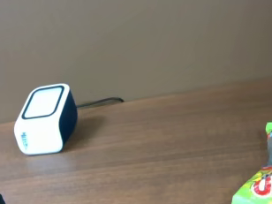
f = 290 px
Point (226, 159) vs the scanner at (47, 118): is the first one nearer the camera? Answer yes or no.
Yes
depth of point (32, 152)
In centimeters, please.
52.5
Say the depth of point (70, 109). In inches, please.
21.8
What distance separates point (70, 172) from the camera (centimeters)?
45.3
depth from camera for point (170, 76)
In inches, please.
24.5
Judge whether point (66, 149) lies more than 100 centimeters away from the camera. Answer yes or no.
No
